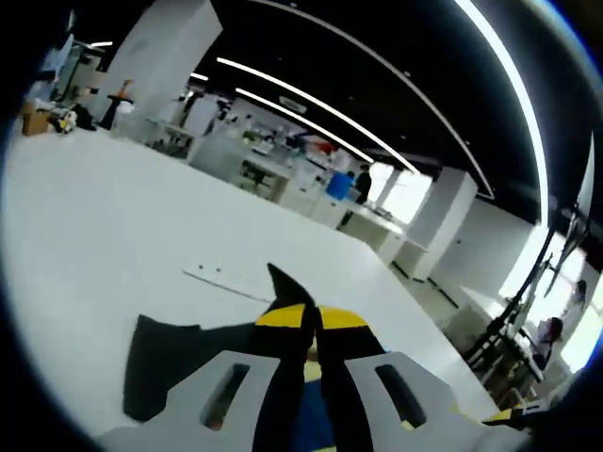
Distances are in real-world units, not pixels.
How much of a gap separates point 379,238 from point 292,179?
1.579m

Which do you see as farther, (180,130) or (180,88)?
(180,88)

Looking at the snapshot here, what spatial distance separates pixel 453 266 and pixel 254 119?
6681 mm

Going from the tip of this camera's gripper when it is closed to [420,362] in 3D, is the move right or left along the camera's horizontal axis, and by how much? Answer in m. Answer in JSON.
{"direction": "right", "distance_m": 0.249}

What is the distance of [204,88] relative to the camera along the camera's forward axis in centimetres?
454.5

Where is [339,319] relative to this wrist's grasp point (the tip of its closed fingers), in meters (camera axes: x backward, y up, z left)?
(0.036, 0.003, -0.017)

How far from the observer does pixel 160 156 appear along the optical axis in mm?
659

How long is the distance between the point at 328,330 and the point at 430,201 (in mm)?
4737

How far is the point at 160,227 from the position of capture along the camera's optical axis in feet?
1.051

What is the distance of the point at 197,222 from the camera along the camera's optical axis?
1.367 feet

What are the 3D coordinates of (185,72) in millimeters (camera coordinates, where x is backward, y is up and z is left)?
(-1848, 2167, 1805)

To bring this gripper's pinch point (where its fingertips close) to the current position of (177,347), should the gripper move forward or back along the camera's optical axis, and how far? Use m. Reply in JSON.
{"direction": "forward", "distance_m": 0.029}

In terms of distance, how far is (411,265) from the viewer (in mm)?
3658

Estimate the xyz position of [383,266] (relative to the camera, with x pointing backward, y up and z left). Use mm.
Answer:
(-843, -199, -333)

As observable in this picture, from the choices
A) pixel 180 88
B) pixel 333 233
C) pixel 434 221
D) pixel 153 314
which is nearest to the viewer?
pixel 153 314

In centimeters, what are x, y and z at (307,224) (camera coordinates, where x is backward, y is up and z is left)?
(-84.7, -1.2, 0.9)

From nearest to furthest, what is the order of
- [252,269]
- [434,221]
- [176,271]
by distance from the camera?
[176,271]
[252,269]
[434,221]

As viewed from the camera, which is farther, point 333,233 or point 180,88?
point 180,88

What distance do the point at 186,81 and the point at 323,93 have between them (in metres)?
3.056

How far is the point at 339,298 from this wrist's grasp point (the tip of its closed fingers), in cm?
34.4

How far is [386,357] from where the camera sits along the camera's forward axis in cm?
5.6

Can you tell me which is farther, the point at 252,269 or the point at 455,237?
the point at 455,237

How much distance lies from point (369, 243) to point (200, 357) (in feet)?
9.929

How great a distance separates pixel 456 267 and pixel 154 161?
525.5 cm

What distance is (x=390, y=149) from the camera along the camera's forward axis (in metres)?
4.977

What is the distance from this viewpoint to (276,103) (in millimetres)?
5195

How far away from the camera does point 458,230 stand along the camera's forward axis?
398.7cm
